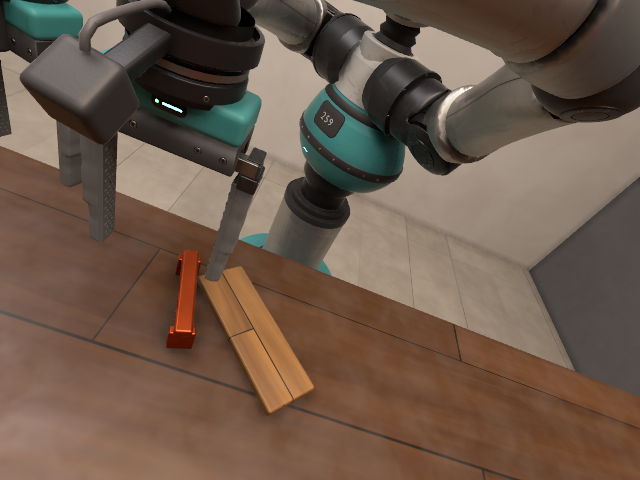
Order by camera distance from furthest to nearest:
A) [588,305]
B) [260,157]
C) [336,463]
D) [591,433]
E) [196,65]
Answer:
[588,305]
[591,433]
[336,463]
[260,157]
[196,65]

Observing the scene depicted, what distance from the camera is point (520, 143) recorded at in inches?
74.33

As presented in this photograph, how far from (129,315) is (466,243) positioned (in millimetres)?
2283

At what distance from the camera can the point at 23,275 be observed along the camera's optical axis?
36.1cm

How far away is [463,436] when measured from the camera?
1.411 ft

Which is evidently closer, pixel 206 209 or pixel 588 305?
pixel 206 209

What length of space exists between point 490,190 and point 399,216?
54.1 centimetres

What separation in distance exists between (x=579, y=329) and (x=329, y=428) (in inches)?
81.93

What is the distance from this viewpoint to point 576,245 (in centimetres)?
213.0

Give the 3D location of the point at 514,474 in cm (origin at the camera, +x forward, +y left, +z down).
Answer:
(42.1, -23.0, 27.7)

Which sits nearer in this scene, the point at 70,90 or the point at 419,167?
the point at 70,90

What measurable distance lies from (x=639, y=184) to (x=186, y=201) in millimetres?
2329

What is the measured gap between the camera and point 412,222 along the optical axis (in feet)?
7.43

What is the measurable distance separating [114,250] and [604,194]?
244.7 cm

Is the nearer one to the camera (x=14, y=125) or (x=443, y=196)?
(x=14, y=125)

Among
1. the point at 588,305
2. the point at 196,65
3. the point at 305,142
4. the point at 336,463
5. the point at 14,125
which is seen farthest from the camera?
the point at 588,305

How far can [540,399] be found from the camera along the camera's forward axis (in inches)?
20.69

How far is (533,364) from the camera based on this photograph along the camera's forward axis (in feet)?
1.89

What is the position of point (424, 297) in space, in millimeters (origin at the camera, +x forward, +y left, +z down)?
(1782, -523, 288)

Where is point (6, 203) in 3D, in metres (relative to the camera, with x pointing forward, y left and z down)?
(0.411, 0.362, -0.042)

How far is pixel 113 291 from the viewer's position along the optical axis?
15.22 inches

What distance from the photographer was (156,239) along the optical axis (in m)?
0.46

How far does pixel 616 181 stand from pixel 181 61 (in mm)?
2468
